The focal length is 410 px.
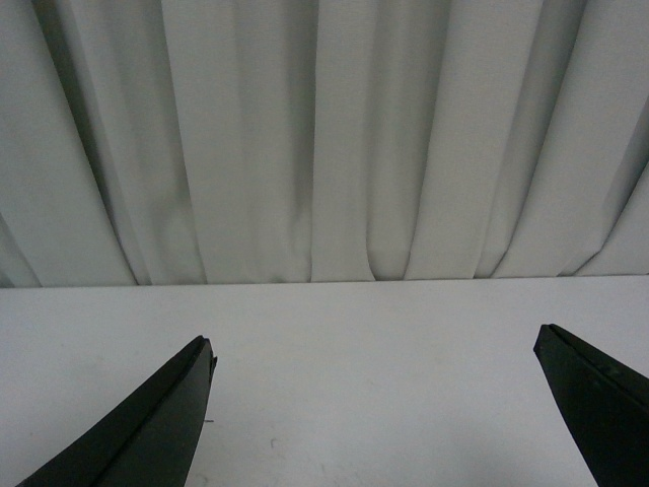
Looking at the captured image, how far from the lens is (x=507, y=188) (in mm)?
467

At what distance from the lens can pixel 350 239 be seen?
1.632ft

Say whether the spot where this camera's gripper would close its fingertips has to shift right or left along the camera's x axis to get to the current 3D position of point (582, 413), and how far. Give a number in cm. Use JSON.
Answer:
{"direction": "right", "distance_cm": 4.6}

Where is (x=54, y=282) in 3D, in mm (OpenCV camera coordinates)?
(-368, 46, 545)

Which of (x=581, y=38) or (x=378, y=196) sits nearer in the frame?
(x=581, y=38)

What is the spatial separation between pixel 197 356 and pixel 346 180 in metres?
0.366

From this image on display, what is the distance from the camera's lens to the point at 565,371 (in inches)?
3.43

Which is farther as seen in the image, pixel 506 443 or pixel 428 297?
pixel 428 297

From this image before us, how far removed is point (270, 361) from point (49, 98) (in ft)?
1.135

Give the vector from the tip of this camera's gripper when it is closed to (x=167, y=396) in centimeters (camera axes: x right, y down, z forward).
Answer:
(-3.9, 0.7, -2.1)

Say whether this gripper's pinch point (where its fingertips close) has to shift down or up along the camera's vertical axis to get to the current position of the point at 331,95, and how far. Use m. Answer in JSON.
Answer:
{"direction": "up", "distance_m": 0.168}

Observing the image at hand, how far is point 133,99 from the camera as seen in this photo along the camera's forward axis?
40.2 centimetres

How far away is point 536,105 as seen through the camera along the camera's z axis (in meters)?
0.414

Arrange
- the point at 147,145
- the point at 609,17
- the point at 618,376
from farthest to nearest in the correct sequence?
1. the point at 147,145
2. the point at 609,17
3. the point at 618,376

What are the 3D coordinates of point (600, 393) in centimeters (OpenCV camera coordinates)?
(5.3, 2.8, 7.6)

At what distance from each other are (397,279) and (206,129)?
0.311 m

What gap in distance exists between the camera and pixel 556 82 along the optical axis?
1.322ft

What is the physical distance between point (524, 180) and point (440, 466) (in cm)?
32.0

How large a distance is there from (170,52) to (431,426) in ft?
1.366

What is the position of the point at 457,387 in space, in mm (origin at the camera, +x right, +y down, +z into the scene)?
(133, 139, 402)

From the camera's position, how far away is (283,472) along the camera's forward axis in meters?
0.329

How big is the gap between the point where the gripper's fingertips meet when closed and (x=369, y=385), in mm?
329

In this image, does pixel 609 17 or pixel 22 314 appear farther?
pixel 22 314

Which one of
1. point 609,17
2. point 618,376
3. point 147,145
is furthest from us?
point 147,145

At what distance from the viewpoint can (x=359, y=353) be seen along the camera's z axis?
444mm

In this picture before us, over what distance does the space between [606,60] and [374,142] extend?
222 millimetres

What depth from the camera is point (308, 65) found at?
0.395 metres
